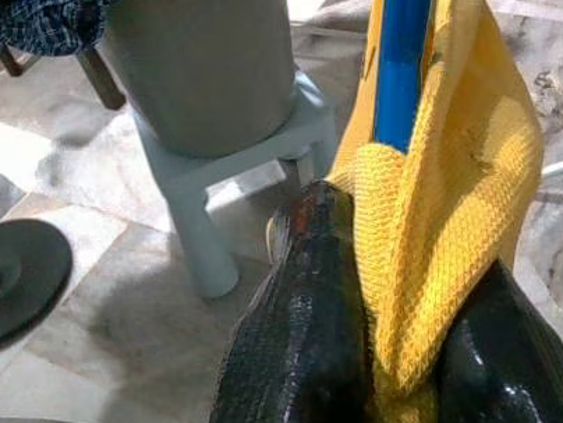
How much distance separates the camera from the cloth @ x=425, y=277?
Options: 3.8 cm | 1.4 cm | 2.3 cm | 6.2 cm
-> 6.2 cm
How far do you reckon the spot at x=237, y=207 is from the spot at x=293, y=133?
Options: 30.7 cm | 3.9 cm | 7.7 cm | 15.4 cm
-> 30.7 cm
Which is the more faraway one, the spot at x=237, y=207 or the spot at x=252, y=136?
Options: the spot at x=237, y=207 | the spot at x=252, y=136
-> the spot at x=237, y=207
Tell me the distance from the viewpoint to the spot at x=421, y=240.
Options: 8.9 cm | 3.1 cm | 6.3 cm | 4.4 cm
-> 6.3 cm
